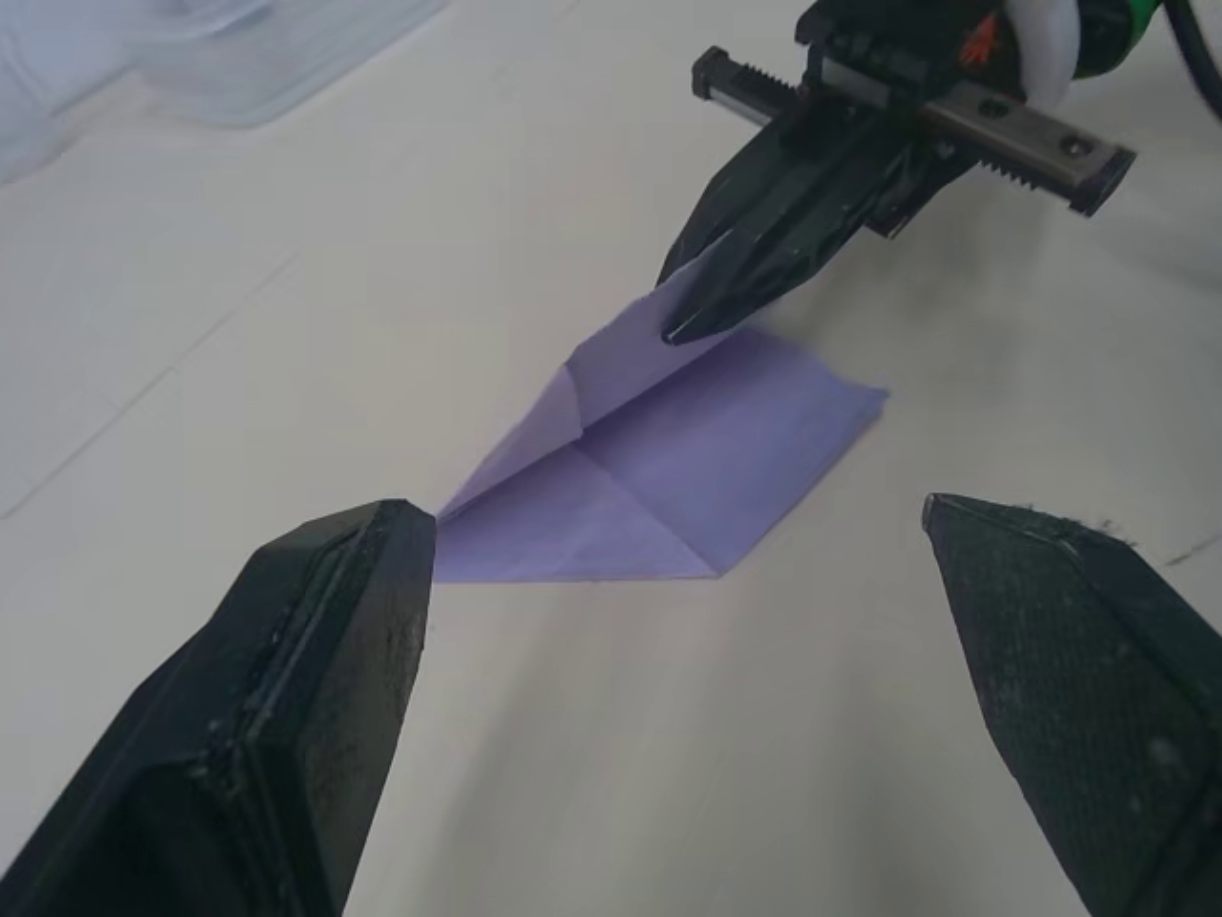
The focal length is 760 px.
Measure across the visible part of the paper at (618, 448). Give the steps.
Physical size ≈ 6.5 cm
Edges: (549, 385), (742, 559)
Size in the image = √((742 − 549)² + (559 − 385)²) = 260 px
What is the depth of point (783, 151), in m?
0.189
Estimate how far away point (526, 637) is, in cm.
18.8
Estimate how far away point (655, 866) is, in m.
0.147
